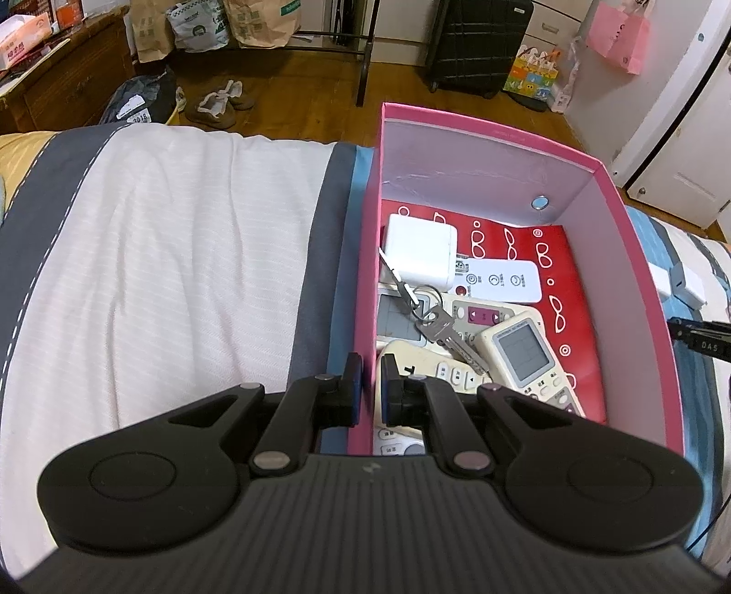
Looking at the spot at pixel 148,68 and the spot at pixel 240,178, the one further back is the spot at pixel 148,68.
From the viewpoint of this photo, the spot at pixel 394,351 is 205 mm away.
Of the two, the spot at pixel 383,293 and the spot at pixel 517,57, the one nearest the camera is the spot at pixel 383,293.
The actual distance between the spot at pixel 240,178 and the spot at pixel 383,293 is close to 194 mm.
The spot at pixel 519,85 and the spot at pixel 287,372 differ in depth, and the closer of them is the spot at pixel 287,372.
